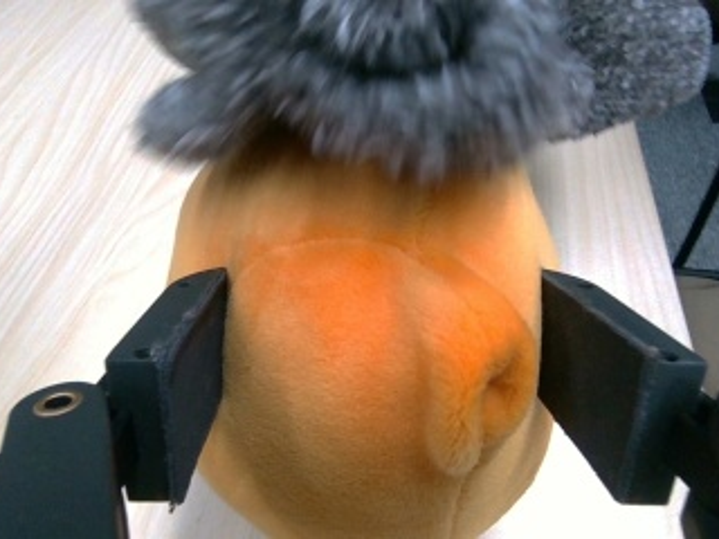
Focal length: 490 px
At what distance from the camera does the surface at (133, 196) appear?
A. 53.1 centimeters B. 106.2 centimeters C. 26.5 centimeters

C

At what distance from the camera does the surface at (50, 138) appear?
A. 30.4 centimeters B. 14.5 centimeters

A

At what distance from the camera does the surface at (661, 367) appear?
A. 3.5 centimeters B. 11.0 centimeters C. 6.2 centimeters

C

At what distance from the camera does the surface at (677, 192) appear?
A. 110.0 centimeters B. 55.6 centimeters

A

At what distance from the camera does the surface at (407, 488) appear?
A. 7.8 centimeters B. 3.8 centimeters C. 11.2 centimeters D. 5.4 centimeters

A

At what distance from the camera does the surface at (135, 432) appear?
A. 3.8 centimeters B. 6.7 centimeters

B

